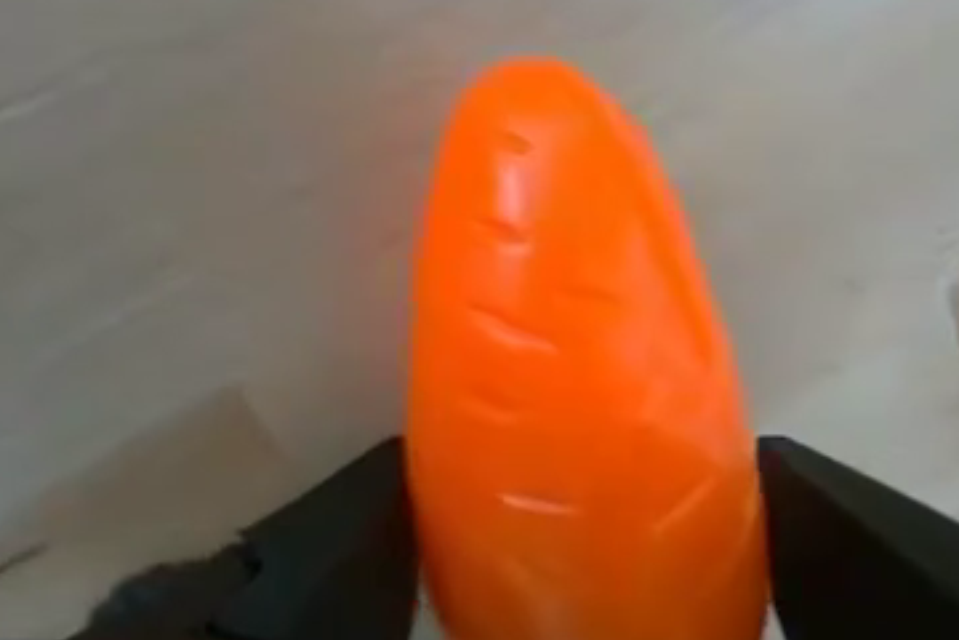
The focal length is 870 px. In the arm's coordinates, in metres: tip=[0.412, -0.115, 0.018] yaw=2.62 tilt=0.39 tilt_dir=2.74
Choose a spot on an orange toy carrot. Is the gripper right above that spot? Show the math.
Orange toy carrot: pixel (574, 446)
Where the gripper would land: (590, 471)
Offset right in the image: about -0.012 m
Offset up in the image: about 0.014 m
Image right, in the arm's axes = (cos(yaw), sin(yaw)) = (cos(2.62), sin(2.62)) = (-0.867, 0.498)
Image up, in the arm's axes = (-sin(yaw), cos(yaw)) = (-0.498, -0.867)
Move = offset right * image right + offset up * image up = -0.012 * (-0.867, 0.498) + 0.014 * (-0.498, -0.867) = (0.003, -0.018) m
Target = tip + move = (0.412, -0.115) + (0.003, -0.018) = (0.415, -0.133) m
Length of the move = sqrt(0.003^2 + (-0.018)^2) = 0.018 m
Lined up (within 0.02 m)? 0.018 < 0.02, so yes
